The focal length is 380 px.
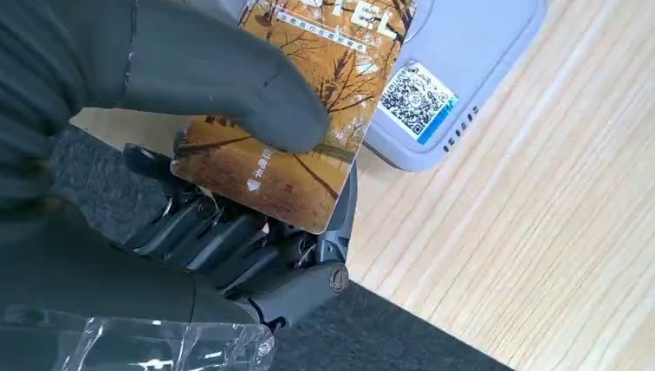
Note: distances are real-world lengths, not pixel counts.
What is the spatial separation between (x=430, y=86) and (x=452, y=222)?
6.5 centimetres

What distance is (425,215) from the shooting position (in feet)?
0.570

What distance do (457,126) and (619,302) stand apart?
0.140 metres

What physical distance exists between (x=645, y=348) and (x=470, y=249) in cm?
12.4

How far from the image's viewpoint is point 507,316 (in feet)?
0.631

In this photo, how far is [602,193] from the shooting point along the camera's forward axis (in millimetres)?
185

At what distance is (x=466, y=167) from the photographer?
0.564 ft

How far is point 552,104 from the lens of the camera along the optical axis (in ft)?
0.566

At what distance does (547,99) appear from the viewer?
17.2 cm

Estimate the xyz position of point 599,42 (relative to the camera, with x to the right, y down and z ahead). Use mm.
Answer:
(122, -64, 171)

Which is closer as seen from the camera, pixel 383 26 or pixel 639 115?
pixel 383 26

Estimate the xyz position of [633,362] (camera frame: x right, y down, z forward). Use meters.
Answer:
(0.167, 0.097, 0.209)

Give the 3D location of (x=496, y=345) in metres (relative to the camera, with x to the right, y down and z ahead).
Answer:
(0.088, 0.083, 0.196)

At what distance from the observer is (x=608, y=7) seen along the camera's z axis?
0.554 ft

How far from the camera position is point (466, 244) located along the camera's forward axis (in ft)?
0.585

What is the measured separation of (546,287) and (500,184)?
6.3 cm

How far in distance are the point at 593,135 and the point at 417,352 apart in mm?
1019

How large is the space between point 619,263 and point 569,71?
0.103 m

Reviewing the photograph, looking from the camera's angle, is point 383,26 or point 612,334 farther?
point 612,334

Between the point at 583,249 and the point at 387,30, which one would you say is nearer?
the point at 387,30

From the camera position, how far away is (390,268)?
0.177m
